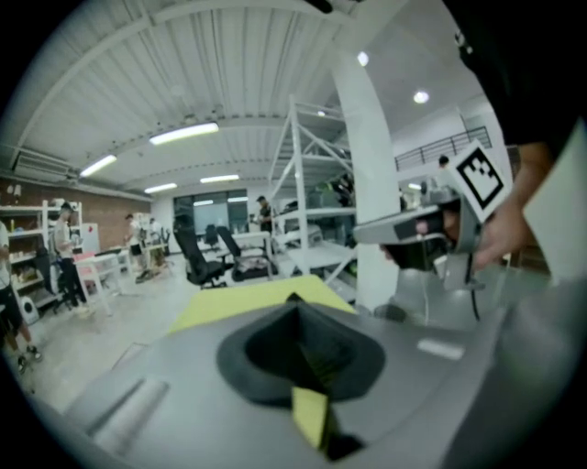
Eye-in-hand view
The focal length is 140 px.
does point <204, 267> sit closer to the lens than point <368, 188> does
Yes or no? no
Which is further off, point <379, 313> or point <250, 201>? point <250, 201>
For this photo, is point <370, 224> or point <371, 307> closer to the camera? point <370, 224>
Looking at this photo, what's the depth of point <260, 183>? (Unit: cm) approx. 527.0 cm
